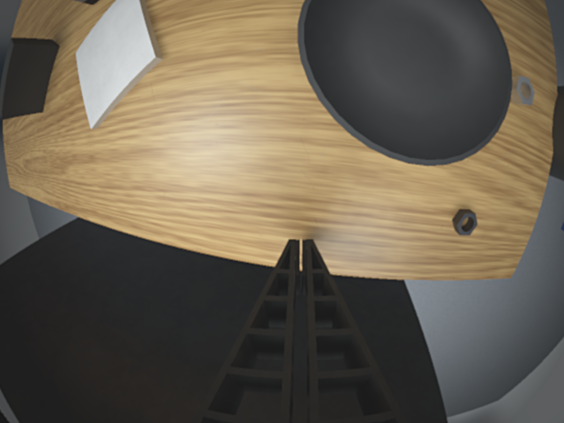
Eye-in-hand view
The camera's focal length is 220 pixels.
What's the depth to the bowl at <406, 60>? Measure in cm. 8.9
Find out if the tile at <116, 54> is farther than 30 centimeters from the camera No
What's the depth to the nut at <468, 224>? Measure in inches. 4.5
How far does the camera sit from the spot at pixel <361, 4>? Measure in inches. 3.1
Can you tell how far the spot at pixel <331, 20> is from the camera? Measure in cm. 8.4
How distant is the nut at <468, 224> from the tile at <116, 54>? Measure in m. 0.294
